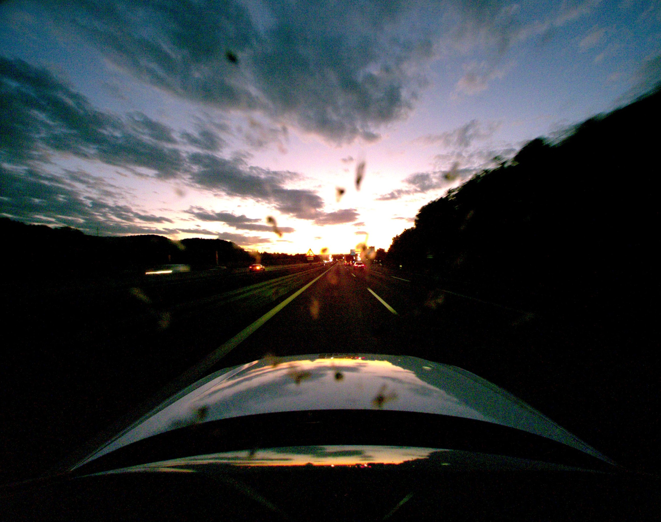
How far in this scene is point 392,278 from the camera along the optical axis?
2175 centimetres

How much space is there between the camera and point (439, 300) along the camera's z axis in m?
9.15

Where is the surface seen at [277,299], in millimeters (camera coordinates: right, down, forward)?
(-2347, 1600, 10118)

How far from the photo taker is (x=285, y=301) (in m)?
9.47

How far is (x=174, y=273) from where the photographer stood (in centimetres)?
3178

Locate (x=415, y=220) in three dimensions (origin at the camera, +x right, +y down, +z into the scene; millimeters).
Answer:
(19448, -9292, 59813)

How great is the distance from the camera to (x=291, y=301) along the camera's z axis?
9521 mm

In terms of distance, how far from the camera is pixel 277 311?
770 centimetres

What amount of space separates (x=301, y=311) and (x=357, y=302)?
230cm

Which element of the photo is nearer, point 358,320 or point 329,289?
point 358,320

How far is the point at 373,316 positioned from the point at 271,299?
16.2 feet

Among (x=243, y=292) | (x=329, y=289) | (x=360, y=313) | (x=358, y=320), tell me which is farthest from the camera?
(x=329, y=289)

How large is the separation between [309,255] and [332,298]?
2046 centimetres

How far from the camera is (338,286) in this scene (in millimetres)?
14697

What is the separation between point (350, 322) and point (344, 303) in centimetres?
270

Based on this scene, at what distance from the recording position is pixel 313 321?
6.25m

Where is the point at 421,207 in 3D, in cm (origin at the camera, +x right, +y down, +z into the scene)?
(2091, -1242, 5973)

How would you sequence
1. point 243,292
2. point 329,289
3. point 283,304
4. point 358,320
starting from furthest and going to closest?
point 329,289 → point 283,304 → point 243,292 → point 358,320

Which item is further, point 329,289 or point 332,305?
point 329,289

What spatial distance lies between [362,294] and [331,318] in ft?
15.7

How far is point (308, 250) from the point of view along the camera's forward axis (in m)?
30.2

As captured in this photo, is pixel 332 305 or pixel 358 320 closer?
pixel 358 320

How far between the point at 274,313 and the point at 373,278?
1439 centimetres
